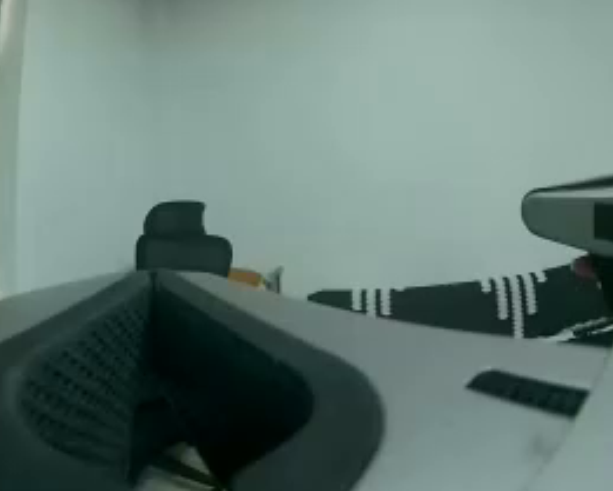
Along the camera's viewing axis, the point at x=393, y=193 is 2.18 m out.
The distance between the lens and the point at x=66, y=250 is 1.52 m.
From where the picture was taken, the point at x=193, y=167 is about 2.31 m away.
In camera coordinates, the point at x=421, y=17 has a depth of 1.98 m.
